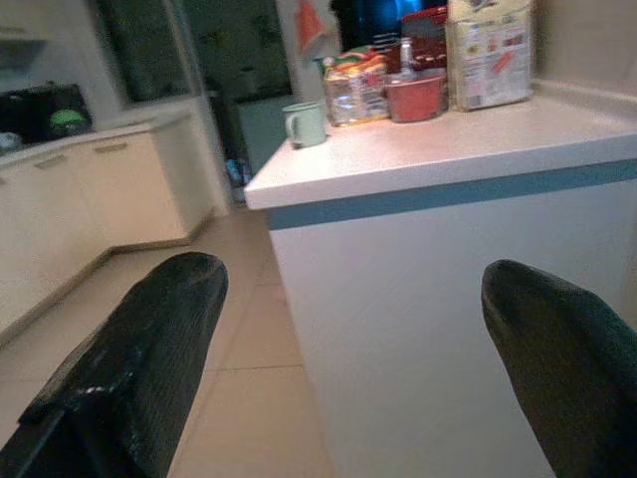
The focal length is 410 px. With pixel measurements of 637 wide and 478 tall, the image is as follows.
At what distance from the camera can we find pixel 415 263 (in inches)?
23.76

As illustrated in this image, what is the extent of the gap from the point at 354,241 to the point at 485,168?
7.96 inches

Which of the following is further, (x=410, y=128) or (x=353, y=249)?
(x=410, y=128)

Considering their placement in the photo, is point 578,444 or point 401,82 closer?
point 578,444

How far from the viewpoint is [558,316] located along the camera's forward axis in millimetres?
74

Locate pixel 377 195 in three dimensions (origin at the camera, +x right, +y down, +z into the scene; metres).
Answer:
(0.077, -0.058, 0.562)

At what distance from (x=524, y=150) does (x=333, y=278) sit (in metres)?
0.314

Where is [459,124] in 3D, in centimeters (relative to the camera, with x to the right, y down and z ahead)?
(24.0, -19.8, 70.9)

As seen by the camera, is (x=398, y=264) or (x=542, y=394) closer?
(x=542, y=394)

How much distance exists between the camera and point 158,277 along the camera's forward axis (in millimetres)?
83

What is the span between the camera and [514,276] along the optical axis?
0.092 metres

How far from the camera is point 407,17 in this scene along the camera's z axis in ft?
2.939

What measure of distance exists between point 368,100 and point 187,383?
2.904ft

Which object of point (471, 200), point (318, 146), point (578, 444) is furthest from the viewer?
point (318, 146)

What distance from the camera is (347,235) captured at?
0.594 meters

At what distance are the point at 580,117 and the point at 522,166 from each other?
182mm

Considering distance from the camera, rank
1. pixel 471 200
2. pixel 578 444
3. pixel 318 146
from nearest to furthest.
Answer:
pixel 578 444 < pixel 471 200 < pixel 318 146

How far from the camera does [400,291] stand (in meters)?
0.627

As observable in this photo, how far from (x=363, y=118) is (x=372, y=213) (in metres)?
0.406

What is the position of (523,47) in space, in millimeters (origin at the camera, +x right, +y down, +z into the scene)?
(374, -355, 751)

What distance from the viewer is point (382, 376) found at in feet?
2.322

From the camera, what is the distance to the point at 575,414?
6.8 cm

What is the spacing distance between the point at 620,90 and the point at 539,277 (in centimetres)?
62.8
